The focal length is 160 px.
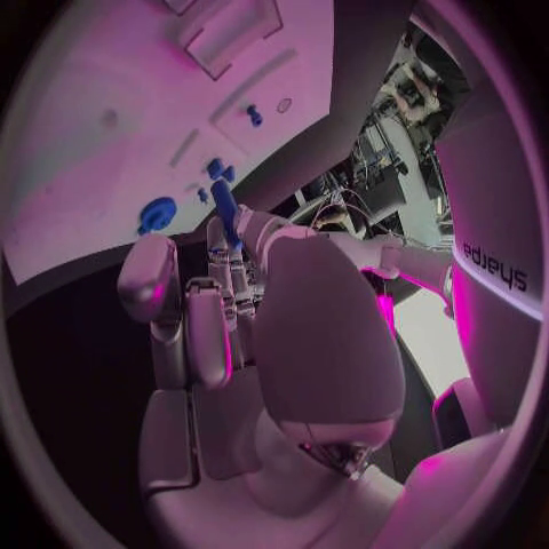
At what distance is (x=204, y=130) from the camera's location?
5.50 inches

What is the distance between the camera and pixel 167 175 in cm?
15.9

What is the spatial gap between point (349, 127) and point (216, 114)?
371mm

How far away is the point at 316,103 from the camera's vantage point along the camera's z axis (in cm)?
18.6

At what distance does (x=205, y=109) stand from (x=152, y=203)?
133 millimetres

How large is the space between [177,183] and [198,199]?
0.075 meters

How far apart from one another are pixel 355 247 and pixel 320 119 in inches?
11.36

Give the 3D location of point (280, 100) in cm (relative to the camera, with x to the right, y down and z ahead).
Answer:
(1.3, -18.0, 15.1)

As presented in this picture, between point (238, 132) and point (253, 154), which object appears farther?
point (253, 154)

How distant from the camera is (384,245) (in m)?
0.417

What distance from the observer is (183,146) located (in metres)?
0.140

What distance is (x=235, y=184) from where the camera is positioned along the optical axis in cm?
30.9

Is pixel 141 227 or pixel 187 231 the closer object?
pixel 141 227

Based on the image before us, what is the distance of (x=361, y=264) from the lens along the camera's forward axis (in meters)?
0.413

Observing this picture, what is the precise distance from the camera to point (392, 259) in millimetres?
401

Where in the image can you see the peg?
(224, 211)

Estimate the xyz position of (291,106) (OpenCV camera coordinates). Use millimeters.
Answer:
(30, -192, 172)

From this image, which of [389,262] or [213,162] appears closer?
[213,162]
